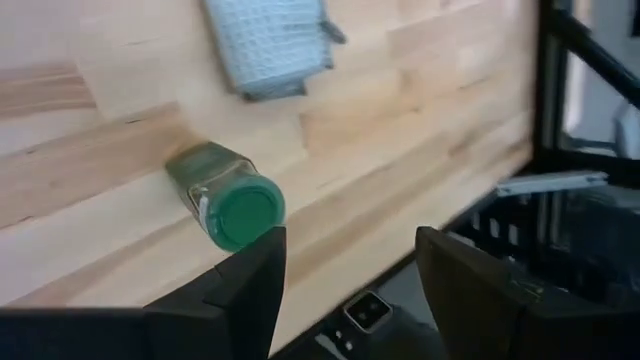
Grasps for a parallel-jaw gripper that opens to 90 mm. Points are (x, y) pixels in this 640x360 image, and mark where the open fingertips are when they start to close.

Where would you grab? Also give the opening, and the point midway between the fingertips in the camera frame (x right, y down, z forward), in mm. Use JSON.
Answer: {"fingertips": [[203, 133], [254, 238]], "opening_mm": 76, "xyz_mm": [-56, 5, 198]}

